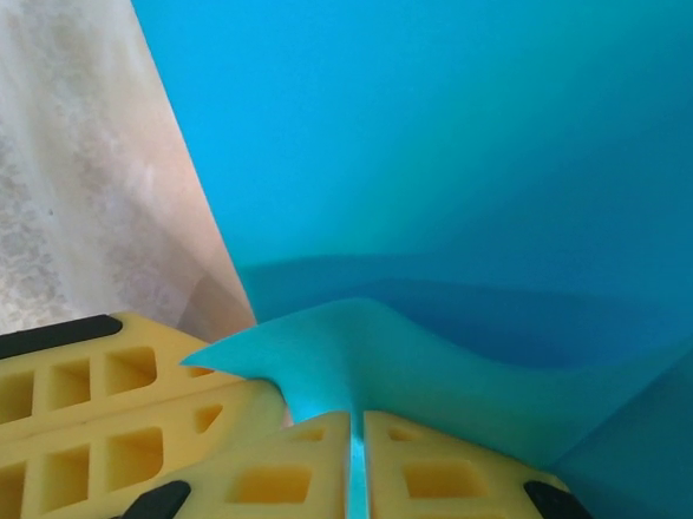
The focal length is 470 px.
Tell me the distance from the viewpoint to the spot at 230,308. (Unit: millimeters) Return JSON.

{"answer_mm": 115}

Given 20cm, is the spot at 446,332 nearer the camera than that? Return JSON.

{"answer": true}

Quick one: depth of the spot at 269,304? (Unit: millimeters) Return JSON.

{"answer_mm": 102}

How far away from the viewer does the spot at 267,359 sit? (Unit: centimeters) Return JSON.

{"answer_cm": 9.9}

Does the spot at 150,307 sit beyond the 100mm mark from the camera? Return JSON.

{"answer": true}

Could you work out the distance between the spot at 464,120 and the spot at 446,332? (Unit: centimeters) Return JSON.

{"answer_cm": 3.2}

